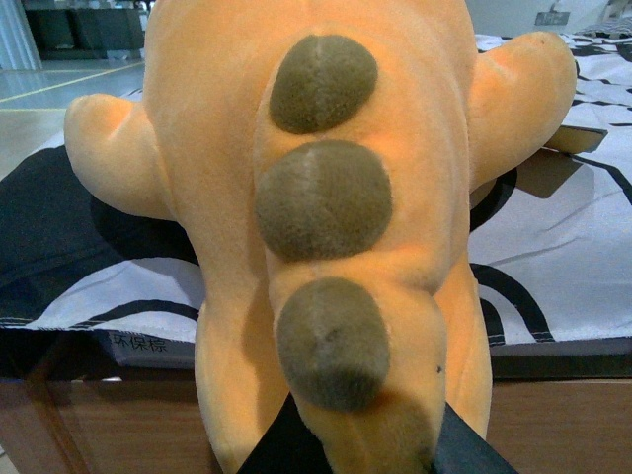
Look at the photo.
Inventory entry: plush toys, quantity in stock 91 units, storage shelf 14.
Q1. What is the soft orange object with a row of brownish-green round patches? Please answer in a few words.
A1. A plush toy.

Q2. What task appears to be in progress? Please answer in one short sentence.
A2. A gripper appears to be grasping or handling a stuffed toy.

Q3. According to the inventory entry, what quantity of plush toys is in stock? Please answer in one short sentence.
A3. The quantity in stock is 91 units.

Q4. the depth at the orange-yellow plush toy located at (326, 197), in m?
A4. 0.059 m

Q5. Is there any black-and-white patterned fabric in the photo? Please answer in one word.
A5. Yes

